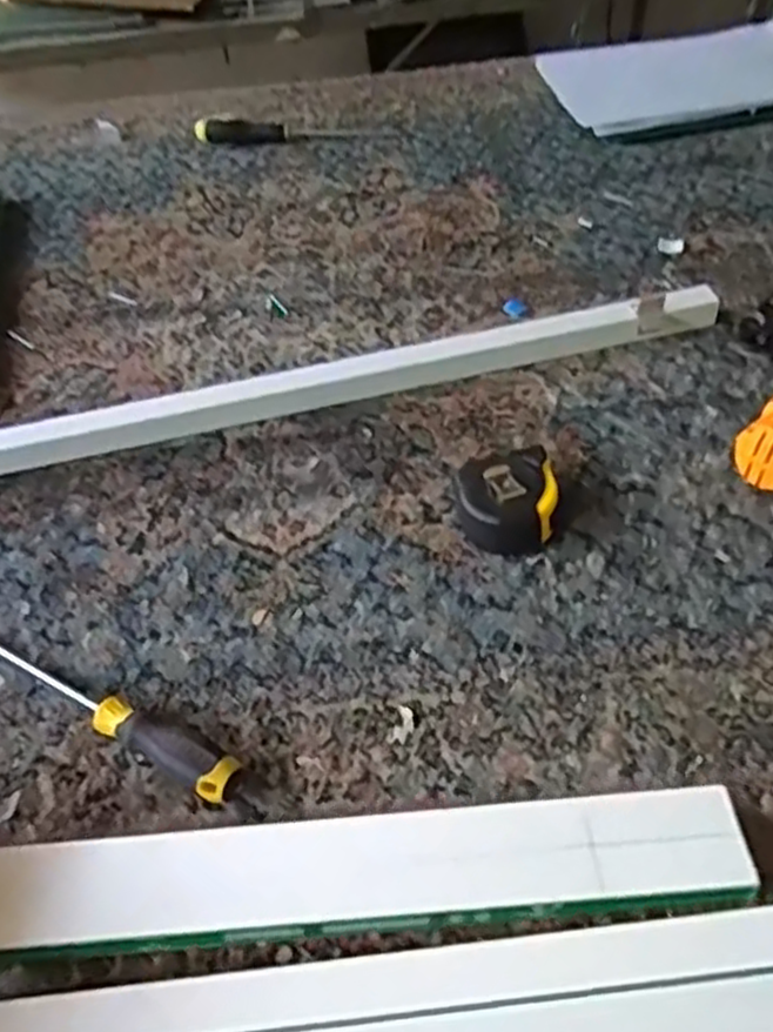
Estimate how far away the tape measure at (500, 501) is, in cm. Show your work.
Edges: (514, 449), (514, 557)
Real span across the view ≈ 7.5 cm
Span in the image = 557 − 449 = 108 px
Focal length ≈ 830 px
Depth = focal length × real span / span in the image = 830 × 7.5 / 108 = 57.6 cm
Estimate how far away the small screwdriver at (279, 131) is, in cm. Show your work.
Edges: (194, 125), (394, 135)
Real span across the view ≈ 24.2 cm
Span in the image = √((394 − 194)² + (135 − 125)²) = 200 px
Depth = focal length × real span / span in the image = 830 × 24.2 / 200 = 100.4 cm
